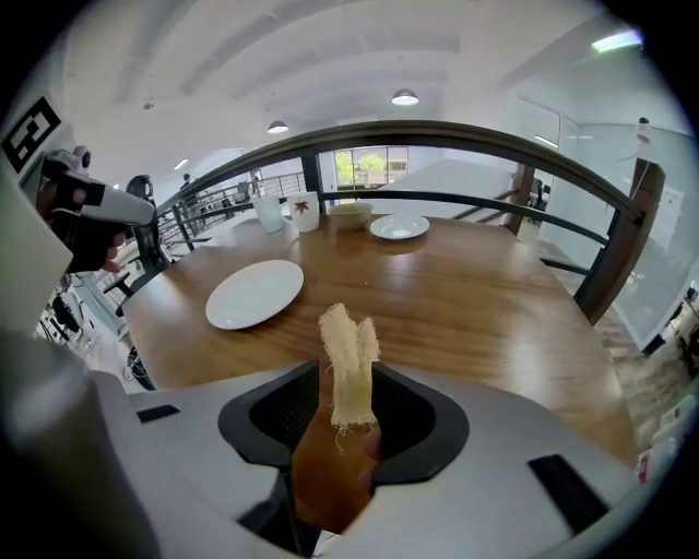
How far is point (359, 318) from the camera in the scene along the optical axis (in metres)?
0.18

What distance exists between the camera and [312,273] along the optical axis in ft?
0.85

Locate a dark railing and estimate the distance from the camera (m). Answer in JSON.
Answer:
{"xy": [437, 135], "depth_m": 0.354}

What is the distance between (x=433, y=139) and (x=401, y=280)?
47.0cm

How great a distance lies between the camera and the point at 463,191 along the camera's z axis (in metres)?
1.47

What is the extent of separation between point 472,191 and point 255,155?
202.4 cm

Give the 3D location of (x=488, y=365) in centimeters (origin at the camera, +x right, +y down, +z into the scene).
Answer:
(12.9, 7.7, 11.6)

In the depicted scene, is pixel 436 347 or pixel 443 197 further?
pixel 443 197

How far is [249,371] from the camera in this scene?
135 mm

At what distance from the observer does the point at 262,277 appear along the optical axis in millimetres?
257

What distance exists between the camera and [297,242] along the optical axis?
14.41 inches

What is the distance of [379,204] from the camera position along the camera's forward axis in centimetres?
175.5

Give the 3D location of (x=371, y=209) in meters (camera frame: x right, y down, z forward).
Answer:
(0.055, -0.173, 0.377)

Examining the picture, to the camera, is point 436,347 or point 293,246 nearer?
point 436,347

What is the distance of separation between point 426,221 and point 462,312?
0.909 feet

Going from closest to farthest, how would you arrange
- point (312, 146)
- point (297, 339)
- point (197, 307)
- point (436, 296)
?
point (297, 339) → point (436, 296) → point (197, 307) → point (312, 146)

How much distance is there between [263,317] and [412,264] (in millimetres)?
225

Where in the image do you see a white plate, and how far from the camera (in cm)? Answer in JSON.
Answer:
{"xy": [255, 292], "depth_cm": 23.0}

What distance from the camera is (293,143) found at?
18.51 inches
